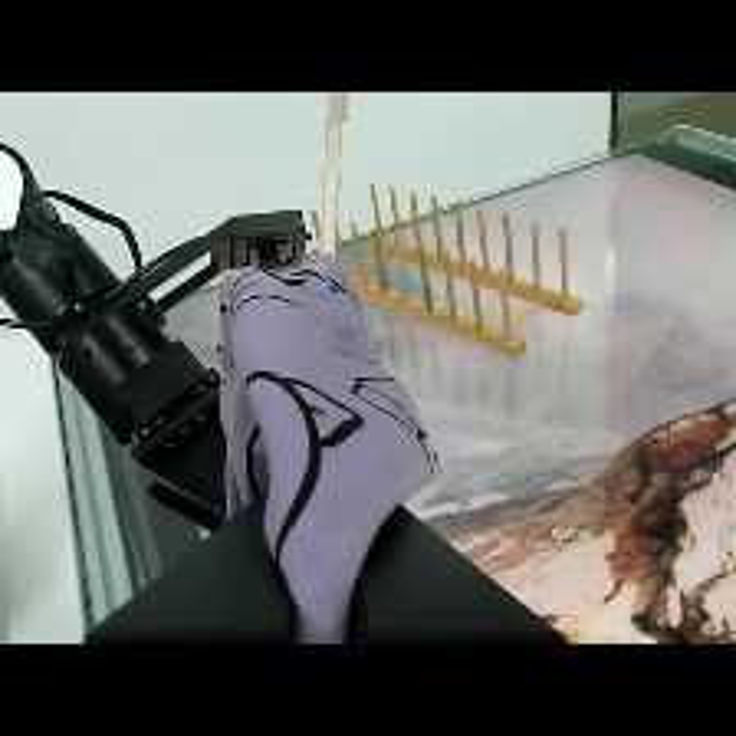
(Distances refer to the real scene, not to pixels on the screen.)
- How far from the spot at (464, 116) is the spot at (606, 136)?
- Approximately 27.9cm
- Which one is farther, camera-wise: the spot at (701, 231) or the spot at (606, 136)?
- The spot at (606, 136)
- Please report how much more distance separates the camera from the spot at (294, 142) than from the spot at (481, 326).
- Approximately 16.0cm
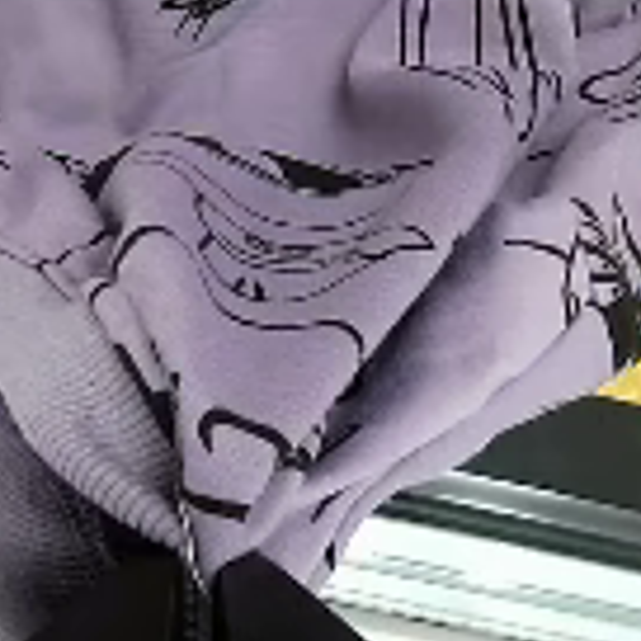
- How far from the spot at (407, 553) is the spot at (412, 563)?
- Approximately 0.5cm
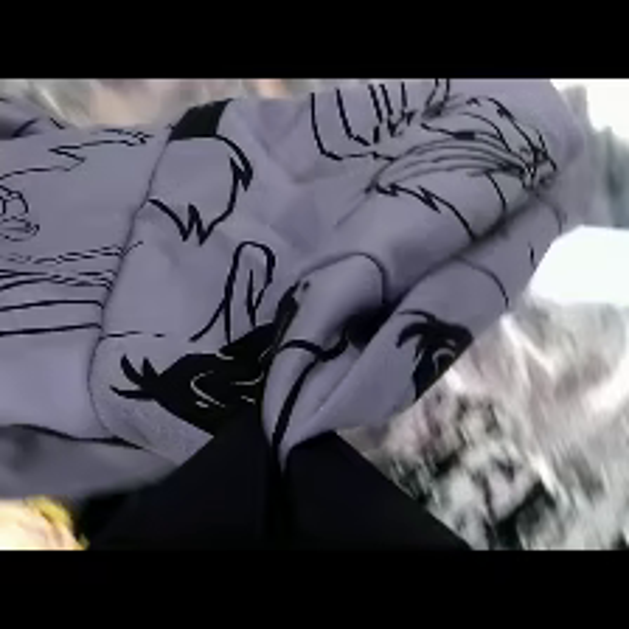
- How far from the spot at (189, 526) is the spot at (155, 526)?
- Approximately 0.5cm
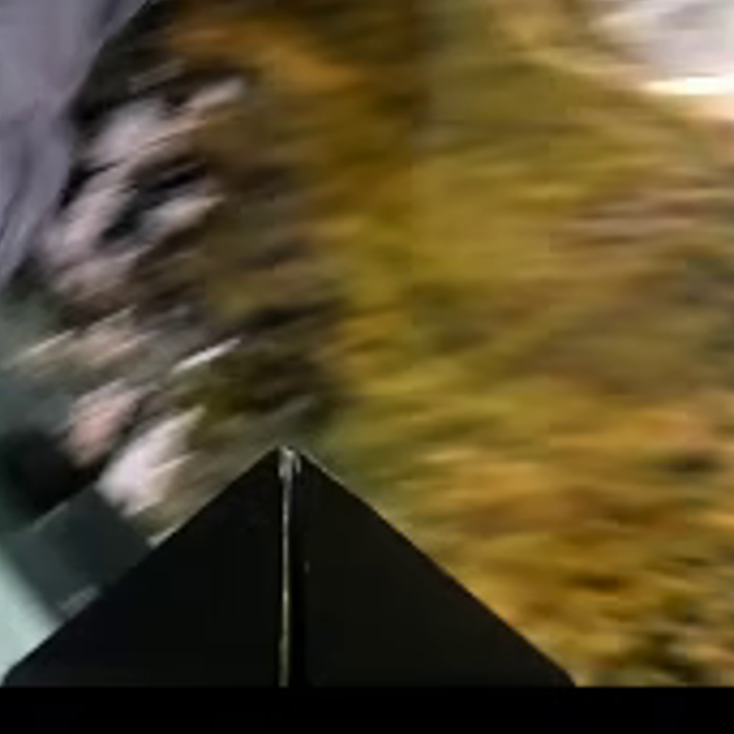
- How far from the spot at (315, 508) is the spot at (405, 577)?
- Approximately 2.4cm
